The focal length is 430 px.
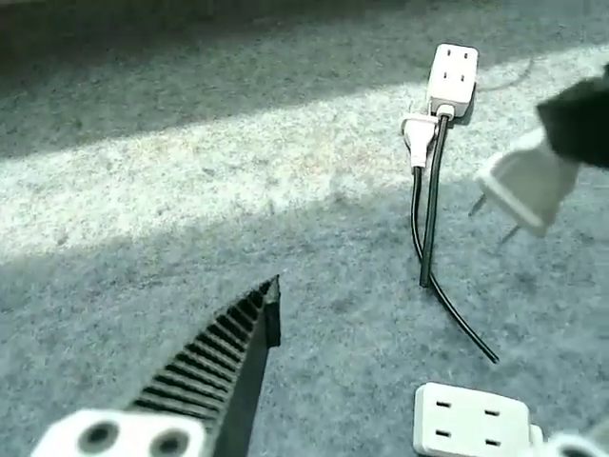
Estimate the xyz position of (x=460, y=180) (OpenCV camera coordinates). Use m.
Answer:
(0.101, -0.032, 0.279)

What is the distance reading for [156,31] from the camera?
1.164 feet

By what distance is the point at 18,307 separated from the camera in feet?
0.797

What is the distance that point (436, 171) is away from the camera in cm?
27.9

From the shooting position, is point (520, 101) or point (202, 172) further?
point (520, 101)

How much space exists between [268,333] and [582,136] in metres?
0.090

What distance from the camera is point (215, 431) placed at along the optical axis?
0.075 metres

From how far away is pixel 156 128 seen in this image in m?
0.305

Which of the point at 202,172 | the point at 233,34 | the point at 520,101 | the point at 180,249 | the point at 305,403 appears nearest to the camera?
the point at 305,403

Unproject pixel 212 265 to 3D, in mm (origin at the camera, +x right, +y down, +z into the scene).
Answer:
(-54, 21, 253)

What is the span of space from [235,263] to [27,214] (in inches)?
5.47

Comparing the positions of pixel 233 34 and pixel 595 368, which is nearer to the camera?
pixel 595 368

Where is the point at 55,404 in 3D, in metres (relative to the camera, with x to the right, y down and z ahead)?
(-0.125, 0.088, 0.217)

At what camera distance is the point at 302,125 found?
304 mm

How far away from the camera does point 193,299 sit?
9.56 inches

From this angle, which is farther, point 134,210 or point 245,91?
point 245,91

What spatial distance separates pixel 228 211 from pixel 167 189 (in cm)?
4.4

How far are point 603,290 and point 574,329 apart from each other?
1.25 inches

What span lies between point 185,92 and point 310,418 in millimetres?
242

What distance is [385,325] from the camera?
234 mm

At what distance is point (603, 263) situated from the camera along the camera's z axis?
0.815ft

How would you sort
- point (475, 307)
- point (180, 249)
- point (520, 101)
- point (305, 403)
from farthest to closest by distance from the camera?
point (520, 101)
point (180, 249)
point (475, 307)
point (305, 403)

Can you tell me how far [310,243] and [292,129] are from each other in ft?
0.299
